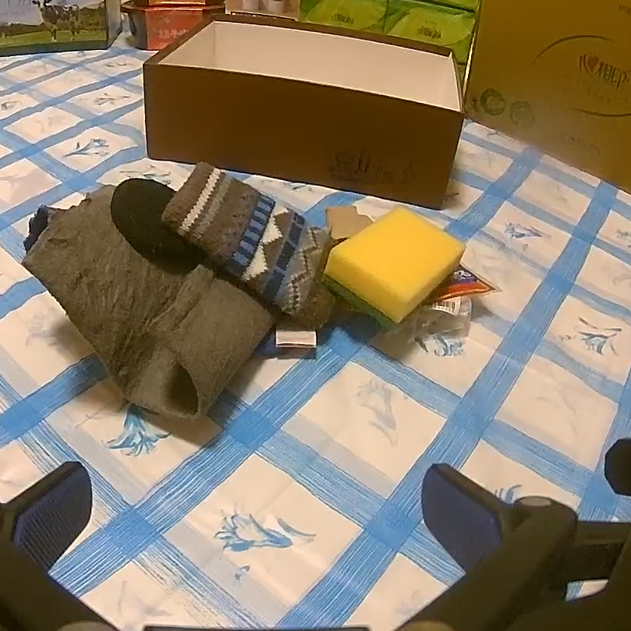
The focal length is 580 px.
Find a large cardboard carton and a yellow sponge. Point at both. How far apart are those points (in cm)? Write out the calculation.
Large cardboard carton: pixel (618, 60), depth ~ 58.3 cm
Yellow sponge: pixel (396, 259), depth ~ 43.3 cm
Difference in the image plane ~ 46.1 cm
Depth difference = 58.3 - 43.3 = 15.0 cm
Distance = sqrt(difference in the image plane**2 + depth difference**2) = sqrt(46.1**2 + 15.0**2) = 48.5 cm
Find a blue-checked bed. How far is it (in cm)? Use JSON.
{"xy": [275, 458], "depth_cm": 37.8}
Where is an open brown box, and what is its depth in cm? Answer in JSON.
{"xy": [303, 118], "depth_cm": 57.4}
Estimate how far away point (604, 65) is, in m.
0.60
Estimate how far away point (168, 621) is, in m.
0.29
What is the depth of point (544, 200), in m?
0.64
